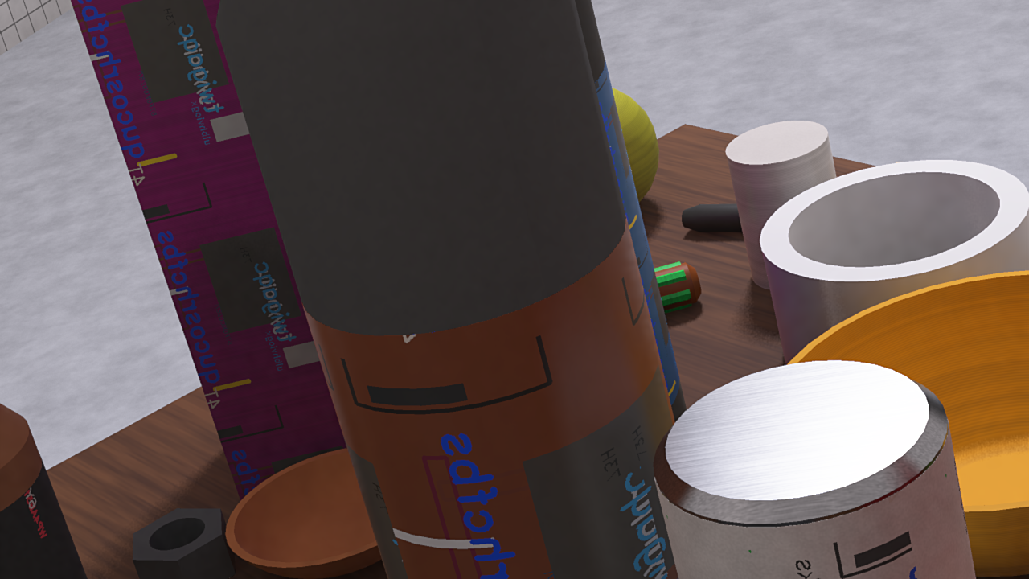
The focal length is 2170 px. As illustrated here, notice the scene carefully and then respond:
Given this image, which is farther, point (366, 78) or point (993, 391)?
point (993, 391)

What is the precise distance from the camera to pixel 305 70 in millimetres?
508

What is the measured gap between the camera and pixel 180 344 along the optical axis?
311.1 cm

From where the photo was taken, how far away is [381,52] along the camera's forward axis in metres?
0.501

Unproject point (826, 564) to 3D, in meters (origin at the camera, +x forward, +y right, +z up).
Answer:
(0.514, 0.074, -0.065)

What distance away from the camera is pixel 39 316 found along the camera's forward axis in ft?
10.927

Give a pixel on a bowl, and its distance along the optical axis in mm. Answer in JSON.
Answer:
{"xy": [305, 521], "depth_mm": 773}

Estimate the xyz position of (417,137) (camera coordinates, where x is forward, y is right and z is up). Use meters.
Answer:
(0.510, -0.023, 0.036)

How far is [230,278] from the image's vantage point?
76.6 cm

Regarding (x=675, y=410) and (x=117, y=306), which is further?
(x=117, y=306)

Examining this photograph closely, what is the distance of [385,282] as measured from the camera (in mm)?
529

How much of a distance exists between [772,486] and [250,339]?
303 mm

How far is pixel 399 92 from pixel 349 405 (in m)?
0.096

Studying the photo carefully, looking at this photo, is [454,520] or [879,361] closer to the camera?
[454,520]

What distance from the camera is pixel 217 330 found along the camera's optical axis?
2.539 feet

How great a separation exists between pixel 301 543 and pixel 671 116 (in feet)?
8.978

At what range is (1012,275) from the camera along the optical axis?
72.0cm

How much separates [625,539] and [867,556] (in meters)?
0.076
